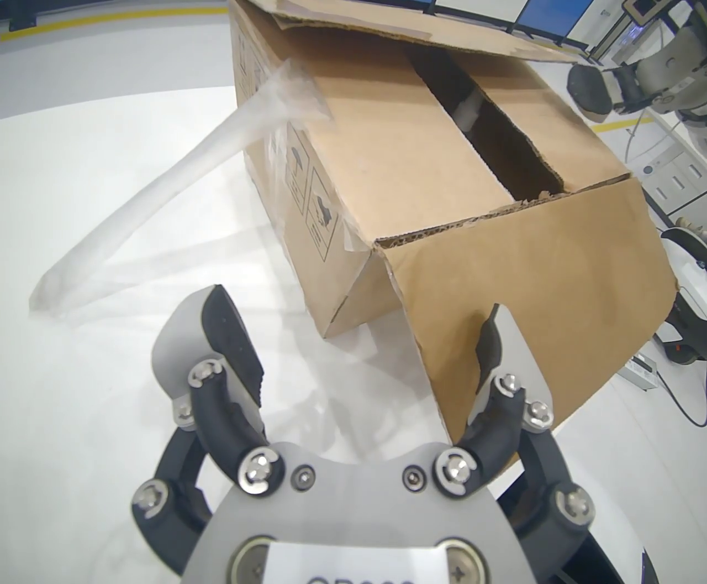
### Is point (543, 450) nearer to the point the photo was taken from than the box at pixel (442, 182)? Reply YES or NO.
YES

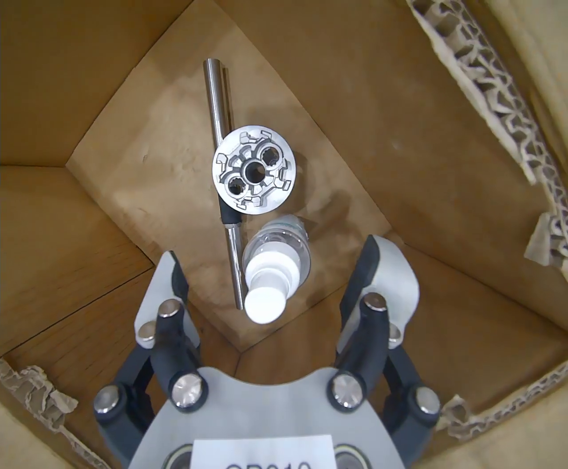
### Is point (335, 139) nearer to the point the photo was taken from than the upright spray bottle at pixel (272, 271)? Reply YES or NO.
NO

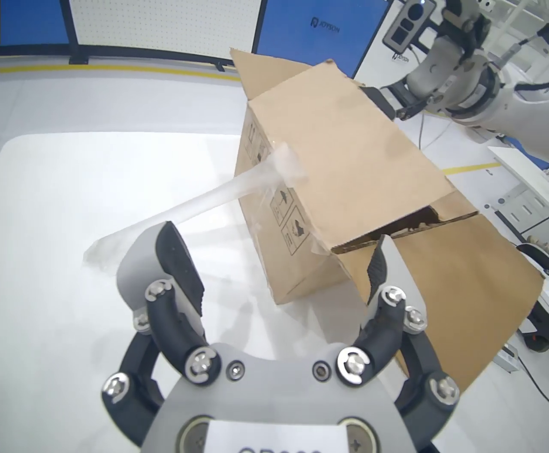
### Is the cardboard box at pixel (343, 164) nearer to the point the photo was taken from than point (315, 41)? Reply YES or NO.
YES

